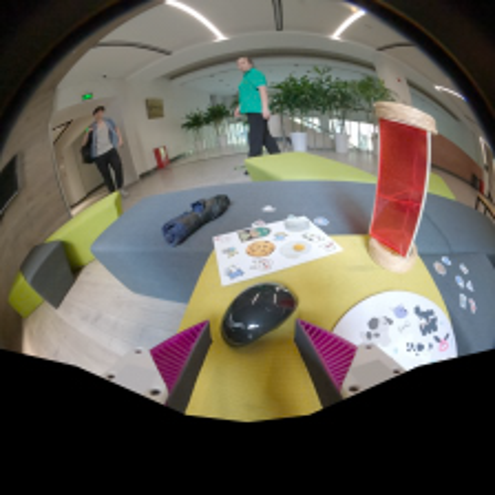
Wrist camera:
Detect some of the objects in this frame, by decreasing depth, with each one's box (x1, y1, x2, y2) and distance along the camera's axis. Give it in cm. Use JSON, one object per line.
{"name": "green potted plant", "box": [181, 110, 206, 150], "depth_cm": 506.8}
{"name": "green potted plant", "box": [203, 104, 232, 148], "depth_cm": 494.2}
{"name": "red fire extinguisher box", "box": [155, 146, 170, 168], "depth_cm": 460.0}
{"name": "framed picture", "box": [146, 99, 164, 119], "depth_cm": 392.4}
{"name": "lime green bench", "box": [245, 152, 455, 199], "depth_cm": 96.4}
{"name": "dark blue folded umbrella", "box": [161, 194, 230, 245], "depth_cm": 48.2}
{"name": "white sticker sheet", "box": [212, 217, 343, 285], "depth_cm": 34.0}
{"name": "black computer mouse", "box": [221, 283, 296, 347], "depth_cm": 21.2}

